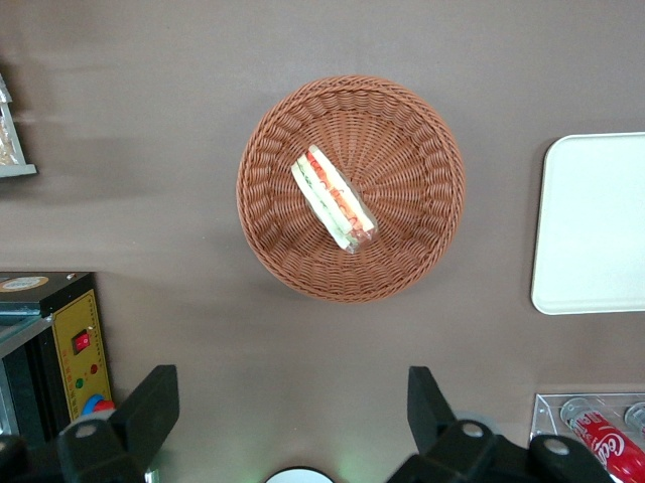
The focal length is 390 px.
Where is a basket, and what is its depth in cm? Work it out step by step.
Position in the image: (272, 181)
Endpoints: (236, 189), (464, 189)
Size in the image = 464 − 236 = 228 px
Physical size ≈ 29.0 cm
Distance from the camera = focal length × physical size ÷ size in the image = 390 × 29.0 ÷ 228 = 49.6 cm
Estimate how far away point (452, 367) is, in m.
0.63
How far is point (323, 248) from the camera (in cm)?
56.3
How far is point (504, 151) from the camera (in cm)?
54.0
